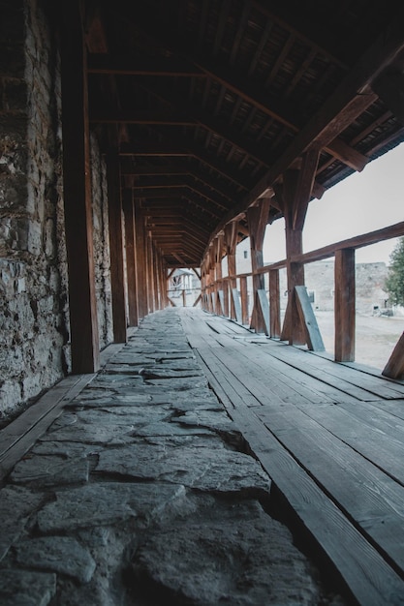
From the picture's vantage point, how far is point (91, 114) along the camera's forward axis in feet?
14.9

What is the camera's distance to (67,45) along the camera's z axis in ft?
9.50

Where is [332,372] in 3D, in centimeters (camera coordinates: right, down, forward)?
(110, 58, 301)

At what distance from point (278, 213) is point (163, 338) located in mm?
3888

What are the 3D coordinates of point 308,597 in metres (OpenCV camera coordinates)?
(0.24, 0.66, 0.80)

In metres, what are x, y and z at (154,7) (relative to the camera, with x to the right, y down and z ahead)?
(-0.51, -3.17, 3.83)

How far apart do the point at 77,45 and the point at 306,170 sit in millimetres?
2621

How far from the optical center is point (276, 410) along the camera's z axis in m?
2.07

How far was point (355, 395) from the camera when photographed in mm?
2346

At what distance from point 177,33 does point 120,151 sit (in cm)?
223

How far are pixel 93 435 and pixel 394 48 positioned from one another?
3203mm

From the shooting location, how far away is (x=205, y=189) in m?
8.49

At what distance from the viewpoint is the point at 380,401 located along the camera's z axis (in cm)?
221

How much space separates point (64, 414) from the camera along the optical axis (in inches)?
79.4

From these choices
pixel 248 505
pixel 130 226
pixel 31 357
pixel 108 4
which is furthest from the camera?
pixel 130 226

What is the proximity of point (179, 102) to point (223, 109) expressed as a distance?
2.02 ft

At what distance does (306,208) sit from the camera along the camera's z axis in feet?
14.4

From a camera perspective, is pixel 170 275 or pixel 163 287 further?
pixel 170 275

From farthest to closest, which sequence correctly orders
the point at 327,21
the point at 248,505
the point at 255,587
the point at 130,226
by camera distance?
the point at 130,226, the point at 327,21, the point at 248,505, the point at 255,587

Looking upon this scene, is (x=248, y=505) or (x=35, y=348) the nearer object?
(x=248, y=505)

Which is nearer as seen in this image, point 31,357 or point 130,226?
point 31,357

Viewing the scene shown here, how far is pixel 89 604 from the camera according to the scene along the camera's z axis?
78 cm

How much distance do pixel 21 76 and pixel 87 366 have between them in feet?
6.97
